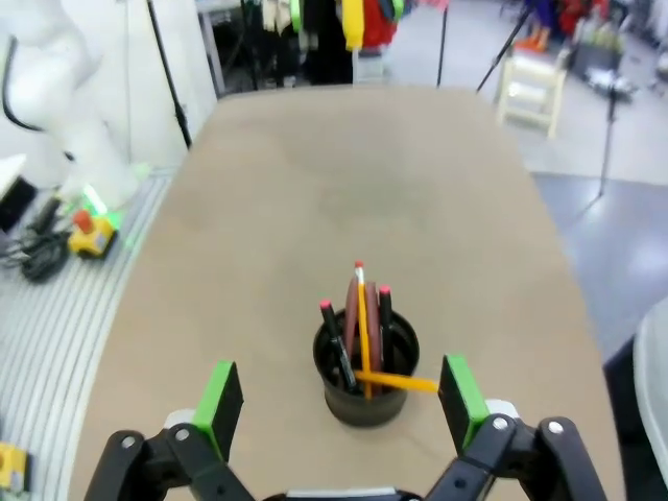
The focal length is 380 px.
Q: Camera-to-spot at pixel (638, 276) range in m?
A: ~1.52 meters
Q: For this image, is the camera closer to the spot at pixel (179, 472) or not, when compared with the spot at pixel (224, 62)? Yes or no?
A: Yes
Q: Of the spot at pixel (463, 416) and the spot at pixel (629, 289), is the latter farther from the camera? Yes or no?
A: Yes
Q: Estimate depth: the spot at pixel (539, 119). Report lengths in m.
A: ~2.25 meters
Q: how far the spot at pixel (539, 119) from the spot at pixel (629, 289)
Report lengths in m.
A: ~1.37 meters
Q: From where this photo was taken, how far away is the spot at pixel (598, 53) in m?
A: ~2.78 meters
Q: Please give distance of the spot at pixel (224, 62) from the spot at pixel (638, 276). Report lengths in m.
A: ~3.52 meters
